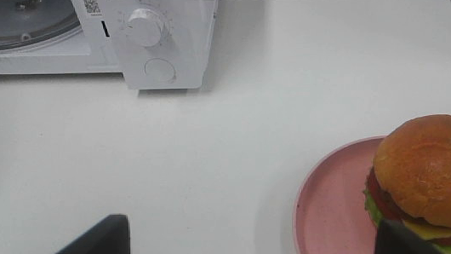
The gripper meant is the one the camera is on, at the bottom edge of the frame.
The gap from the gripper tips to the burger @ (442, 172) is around 24.0 cm.
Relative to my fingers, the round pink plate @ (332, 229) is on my right.
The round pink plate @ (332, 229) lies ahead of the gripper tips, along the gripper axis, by 22.8 cm.
